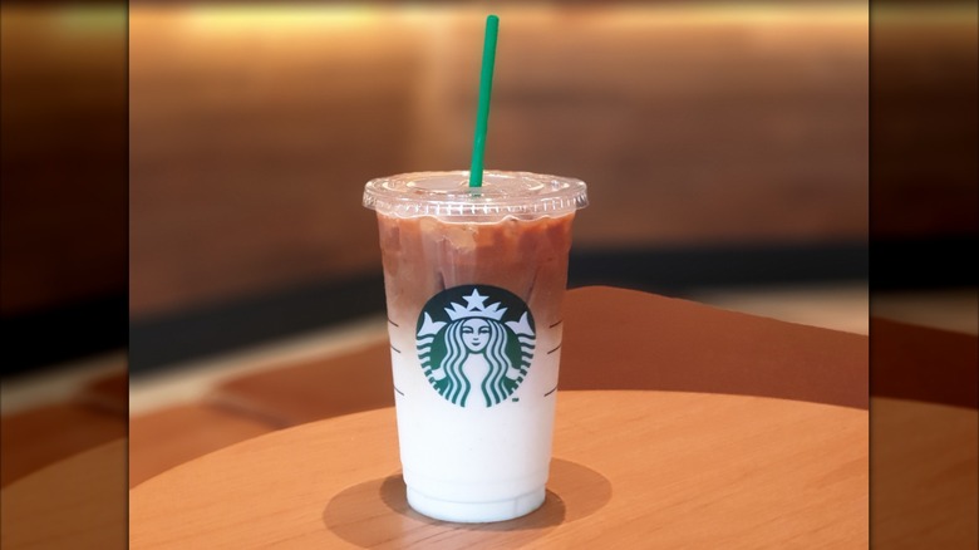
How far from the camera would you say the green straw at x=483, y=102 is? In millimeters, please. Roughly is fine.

768

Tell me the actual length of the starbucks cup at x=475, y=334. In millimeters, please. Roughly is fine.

150

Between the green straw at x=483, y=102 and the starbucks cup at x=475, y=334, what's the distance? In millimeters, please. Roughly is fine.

99

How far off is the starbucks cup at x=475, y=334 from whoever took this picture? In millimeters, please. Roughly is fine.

766

